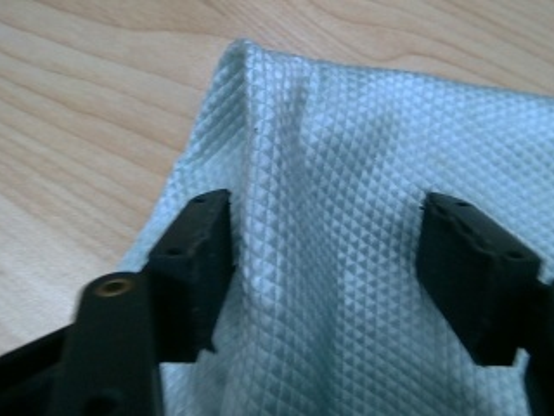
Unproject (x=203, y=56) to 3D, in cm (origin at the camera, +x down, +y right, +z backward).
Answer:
(-4.9, -2.4, -12.2)

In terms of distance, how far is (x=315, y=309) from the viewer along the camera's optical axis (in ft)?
0.27

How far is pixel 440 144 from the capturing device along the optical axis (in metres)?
0.10

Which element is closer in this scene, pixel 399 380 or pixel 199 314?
pixel 199 314

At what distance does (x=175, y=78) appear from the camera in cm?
12.0

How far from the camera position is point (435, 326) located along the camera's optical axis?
0.09m

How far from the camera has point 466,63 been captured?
12.3 centimetres

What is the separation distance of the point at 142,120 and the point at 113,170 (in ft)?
0.06

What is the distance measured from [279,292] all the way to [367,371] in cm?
3.5

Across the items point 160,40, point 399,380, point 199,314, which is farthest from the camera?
point 160,40

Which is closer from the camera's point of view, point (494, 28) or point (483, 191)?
point (483, 191)

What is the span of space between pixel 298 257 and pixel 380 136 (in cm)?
4.0

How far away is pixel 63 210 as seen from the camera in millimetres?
112

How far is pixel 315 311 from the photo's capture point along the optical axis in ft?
0.27

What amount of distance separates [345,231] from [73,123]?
88 millimetres

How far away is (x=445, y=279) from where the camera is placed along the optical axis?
0.258ft

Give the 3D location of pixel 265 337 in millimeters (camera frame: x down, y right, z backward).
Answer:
(25, -2, -72)
